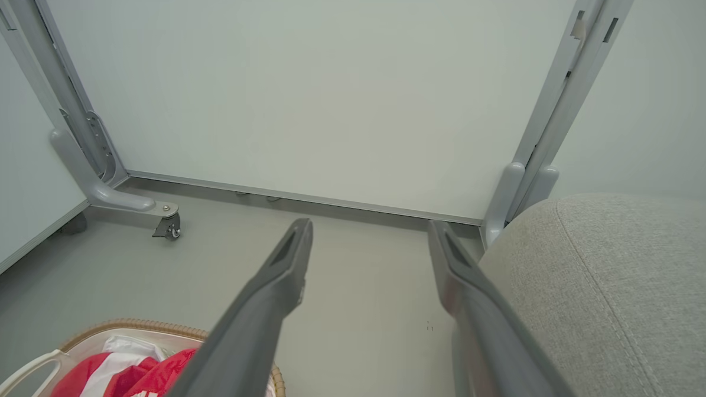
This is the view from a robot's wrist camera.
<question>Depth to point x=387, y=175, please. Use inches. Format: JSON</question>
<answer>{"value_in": 25.3}</answer>
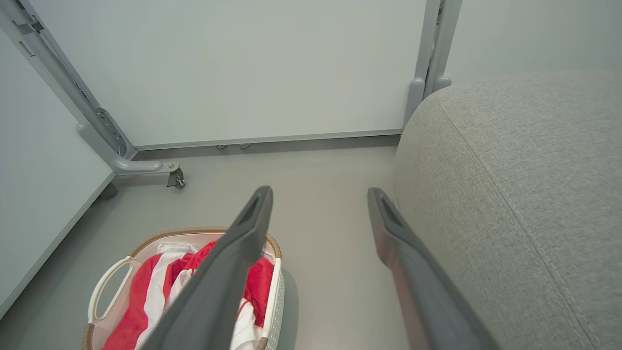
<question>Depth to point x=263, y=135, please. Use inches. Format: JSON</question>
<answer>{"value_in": 30.6}</answer>
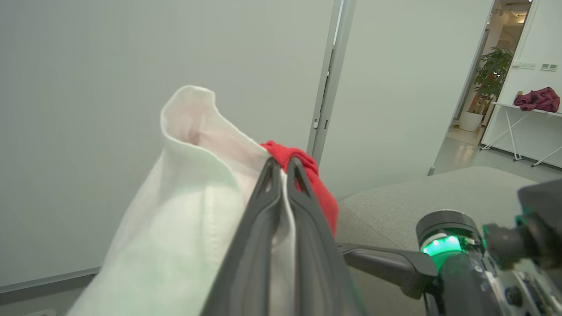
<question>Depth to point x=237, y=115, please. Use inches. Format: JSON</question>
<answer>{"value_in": 24.7}</answer>
